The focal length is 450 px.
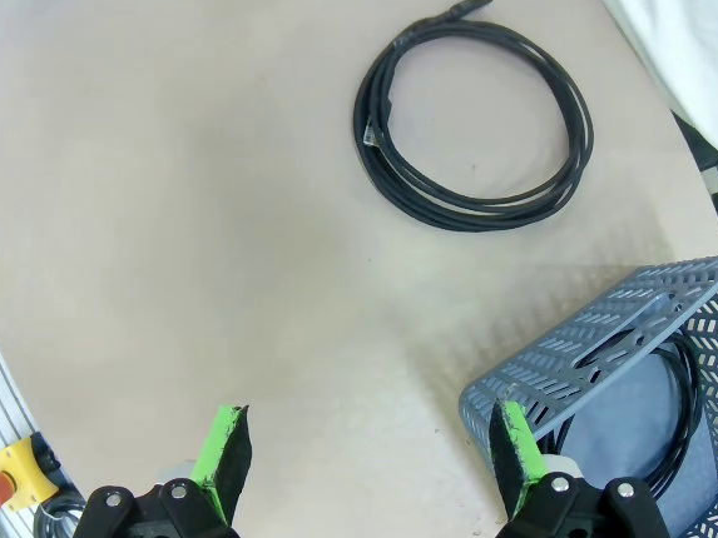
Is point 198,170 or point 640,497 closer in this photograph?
point 640,497

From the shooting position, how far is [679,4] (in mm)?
256

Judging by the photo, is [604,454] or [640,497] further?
[604,454]

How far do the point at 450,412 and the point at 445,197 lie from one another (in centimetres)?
14.9

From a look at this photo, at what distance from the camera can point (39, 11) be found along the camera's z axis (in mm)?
286

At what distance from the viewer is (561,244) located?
31.0cm

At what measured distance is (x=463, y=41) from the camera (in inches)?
12.11

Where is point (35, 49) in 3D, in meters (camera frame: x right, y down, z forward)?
(-0.281, -0.193, 0.286)

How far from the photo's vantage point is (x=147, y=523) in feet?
0.257

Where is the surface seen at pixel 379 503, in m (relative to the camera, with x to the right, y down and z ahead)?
(0.014, 0.171, 0.300)

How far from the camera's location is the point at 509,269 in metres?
0.307

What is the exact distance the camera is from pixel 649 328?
205mm

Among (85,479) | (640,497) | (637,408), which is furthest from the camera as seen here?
(637,408)

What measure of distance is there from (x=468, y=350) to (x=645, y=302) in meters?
0.126

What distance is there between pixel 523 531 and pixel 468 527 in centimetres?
28.1

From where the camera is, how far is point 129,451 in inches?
11.41

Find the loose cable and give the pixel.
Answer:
[367, 140]

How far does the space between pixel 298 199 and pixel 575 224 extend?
0.202 metres
